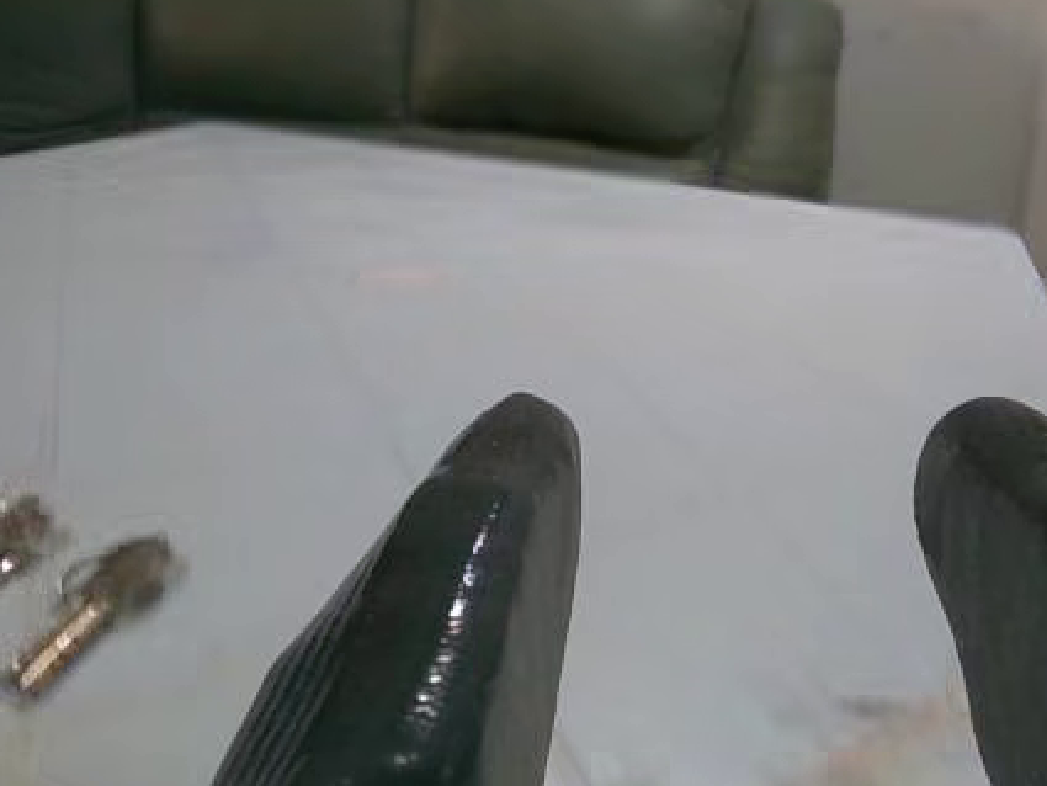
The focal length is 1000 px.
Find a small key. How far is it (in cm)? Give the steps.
Location: (124, 580)
Edges: (0, 679), (166, 543)
Span in the image = √((166 − 0)² + (679 − 543)²) = 215 px
Actual span ≈ 5.3 cm
Distance = focal length × actual span / span in the image = 1000 × 5.3 / 215 = 24.7 cm
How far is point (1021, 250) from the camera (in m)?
0.798
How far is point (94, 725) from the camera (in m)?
0.231
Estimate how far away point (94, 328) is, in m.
0.456
